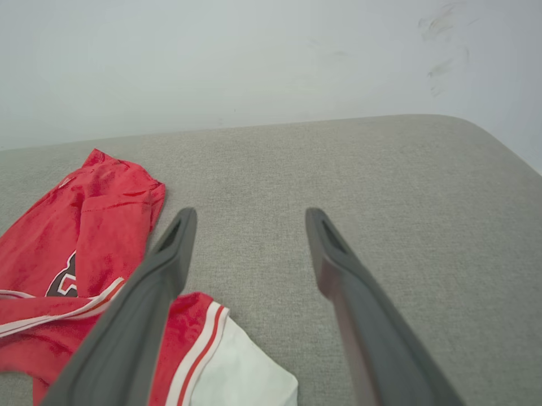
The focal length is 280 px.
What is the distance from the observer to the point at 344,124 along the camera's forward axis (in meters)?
0.461

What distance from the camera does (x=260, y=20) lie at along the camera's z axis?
0.517 m

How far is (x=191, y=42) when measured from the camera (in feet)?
1.762

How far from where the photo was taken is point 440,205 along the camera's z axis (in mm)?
301

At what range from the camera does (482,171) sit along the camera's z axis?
34.5 cm

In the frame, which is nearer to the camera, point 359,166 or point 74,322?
point 74,322

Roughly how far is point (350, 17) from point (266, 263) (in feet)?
1.665

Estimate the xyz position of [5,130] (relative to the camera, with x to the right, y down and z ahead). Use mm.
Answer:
(-705, -193, 652)

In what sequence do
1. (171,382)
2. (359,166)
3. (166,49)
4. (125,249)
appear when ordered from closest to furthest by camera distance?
(171,382), (125,249), (359,166), (166,49)

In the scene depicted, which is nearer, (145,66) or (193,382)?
(193,382)

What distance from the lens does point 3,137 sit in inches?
26.25

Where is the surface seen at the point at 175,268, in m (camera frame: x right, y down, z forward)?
(-0.028, 0.019, 0.079)

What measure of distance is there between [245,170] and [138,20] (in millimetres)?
414

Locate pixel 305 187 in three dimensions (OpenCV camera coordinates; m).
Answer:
(0.040, -0.019, 0.327)

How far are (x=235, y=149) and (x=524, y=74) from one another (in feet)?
2.100

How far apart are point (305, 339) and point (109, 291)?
159mm

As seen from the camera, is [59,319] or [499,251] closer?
[59,319]

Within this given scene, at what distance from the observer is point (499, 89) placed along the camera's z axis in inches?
23.92

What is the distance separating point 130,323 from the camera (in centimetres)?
6.1

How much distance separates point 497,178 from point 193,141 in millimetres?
414

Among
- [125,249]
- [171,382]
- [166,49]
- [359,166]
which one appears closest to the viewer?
[171,382]

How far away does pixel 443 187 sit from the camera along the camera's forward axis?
1.058 ft

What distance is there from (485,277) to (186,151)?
38.2 centimetres
